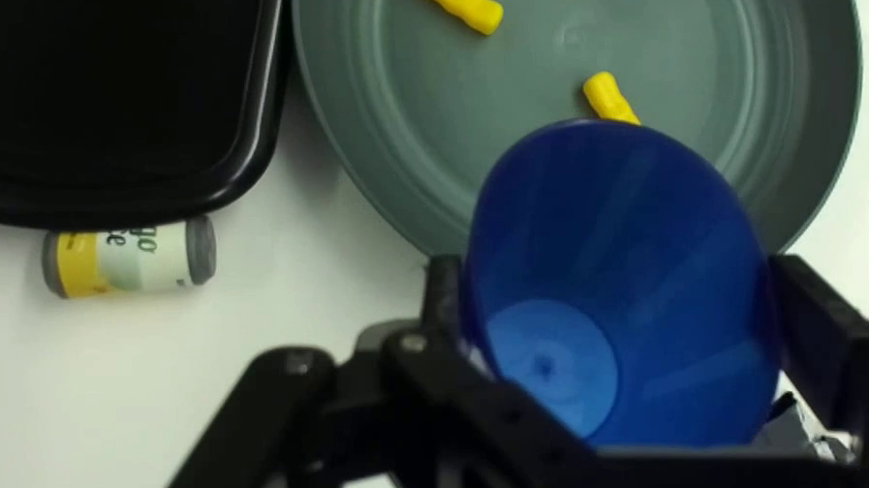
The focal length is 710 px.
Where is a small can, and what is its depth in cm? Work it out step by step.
Position in the image: (147, 259)
Edge pixels: (126, 230), (132, 290)
Apparent span = √((132 - 126)² + (290 - 230)²) = 60 px
Physical span ≈ 2.2 cm
Distance = focal length · physical span / apparent span = 710 · 2.2 / 60 = 26.0 cm
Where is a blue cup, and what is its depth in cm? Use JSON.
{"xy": [616, 312], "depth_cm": 19.6}
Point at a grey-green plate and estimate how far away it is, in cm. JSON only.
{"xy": [707, 10], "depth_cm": 34.4}
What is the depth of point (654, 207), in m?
0.179
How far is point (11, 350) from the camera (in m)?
0.261
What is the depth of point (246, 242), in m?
0.285
